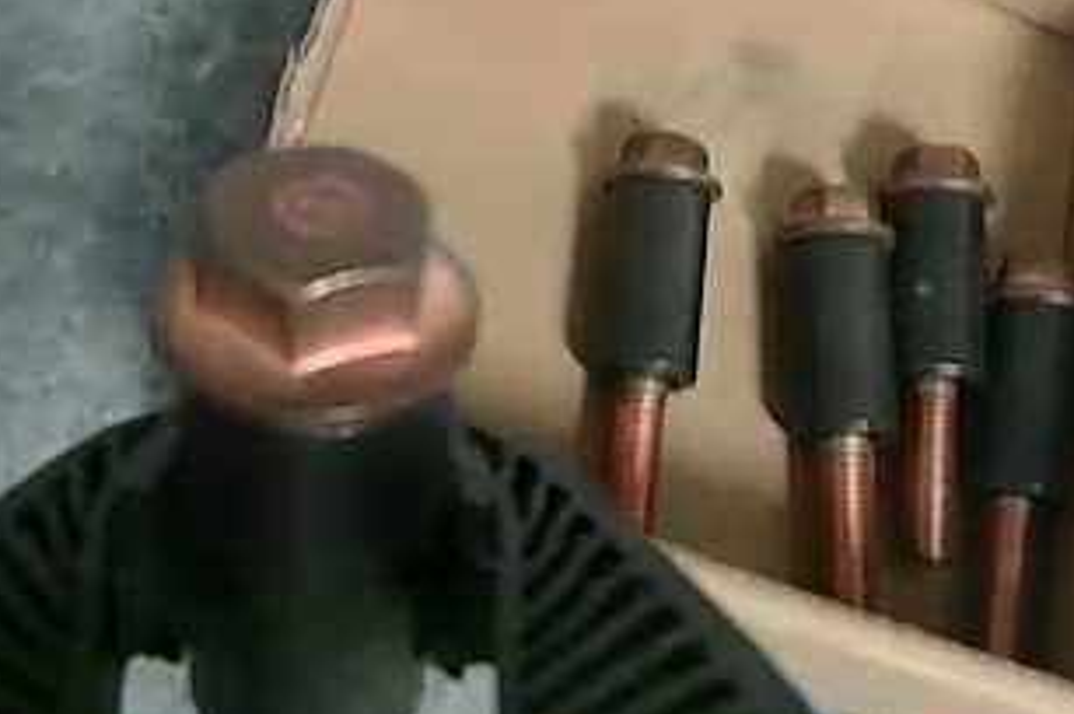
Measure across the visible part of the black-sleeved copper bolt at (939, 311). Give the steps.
True size ≈ 7.5 cm
Opposite edges: (939, 145), (939, 561)
Size in the image = 561 - 145 = 416 px
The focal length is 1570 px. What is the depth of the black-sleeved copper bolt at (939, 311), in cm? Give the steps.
Distance from the camera = focal length × true size / size in the image = 1570 × 7.5 / 416 = 28.3 cm
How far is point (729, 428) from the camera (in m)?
0.280
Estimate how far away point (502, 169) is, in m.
0.291
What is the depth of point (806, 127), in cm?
30.8
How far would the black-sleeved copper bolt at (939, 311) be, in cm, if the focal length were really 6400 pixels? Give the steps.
Distance from the camera = focal length × true size / size in the image = 6400 × 7.5 / 416 = 115.4 cm
